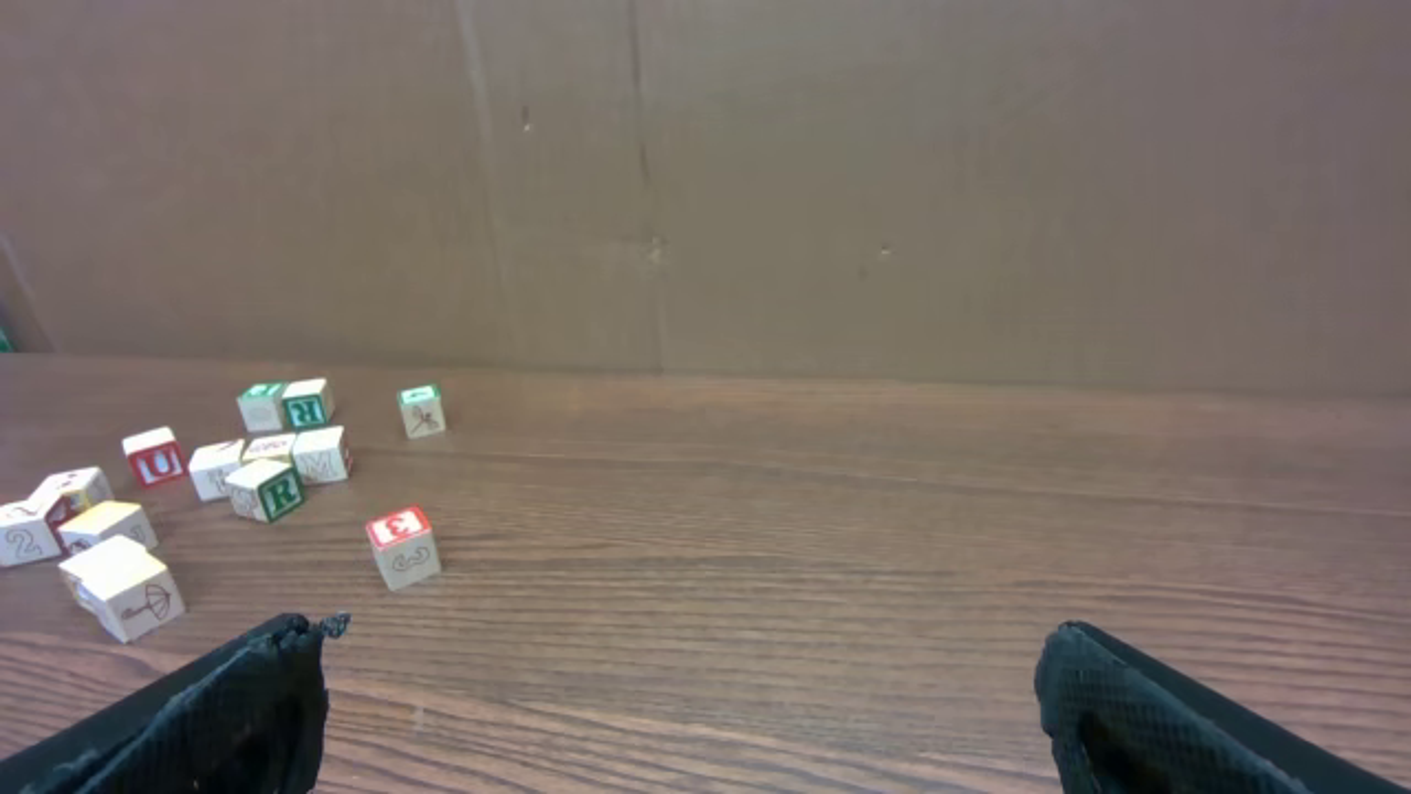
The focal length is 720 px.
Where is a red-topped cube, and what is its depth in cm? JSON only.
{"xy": [400, 545], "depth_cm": 39.2}
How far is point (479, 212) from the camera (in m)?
0.633
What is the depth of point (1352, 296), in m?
0.509
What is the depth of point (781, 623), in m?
0.360
